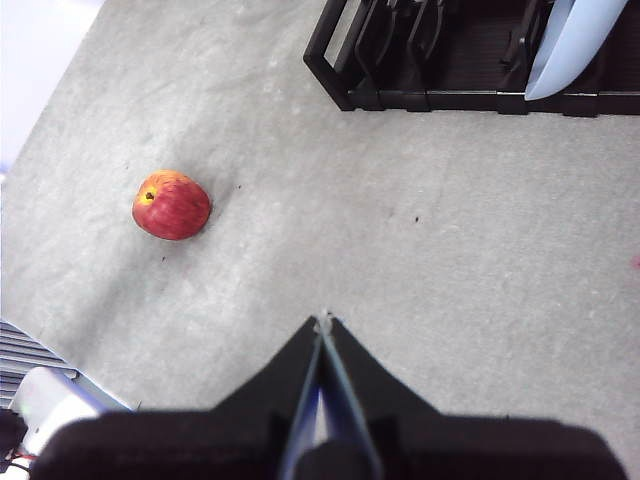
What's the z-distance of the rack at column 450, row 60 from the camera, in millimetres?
422 millimetres.
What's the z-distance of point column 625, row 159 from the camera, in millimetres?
322 millimetres.
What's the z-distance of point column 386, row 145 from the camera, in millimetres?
428 millimetres.
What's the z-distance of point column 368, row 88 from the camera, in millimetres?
436 millimetres.
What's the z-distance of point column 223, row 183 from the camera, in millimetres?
519 millimetres.
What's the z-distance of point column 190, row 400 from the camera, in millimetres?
428 millimetres.
